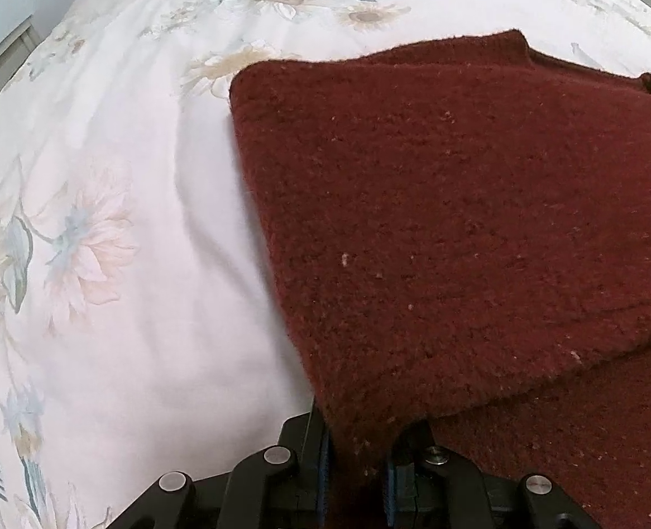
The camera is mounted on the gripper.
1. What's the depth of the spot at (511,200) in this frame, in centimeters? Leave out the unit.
11.3
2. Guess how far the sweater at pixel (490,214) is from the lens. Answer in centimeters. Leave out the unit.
11.1
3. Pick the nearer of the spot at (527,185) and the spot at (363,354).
spot at (363,354)
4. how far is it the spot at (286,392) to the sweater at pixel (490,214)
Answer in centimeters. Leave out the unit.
9.6
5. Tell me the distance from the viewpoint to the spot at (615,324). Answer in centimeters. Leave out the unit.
8.8
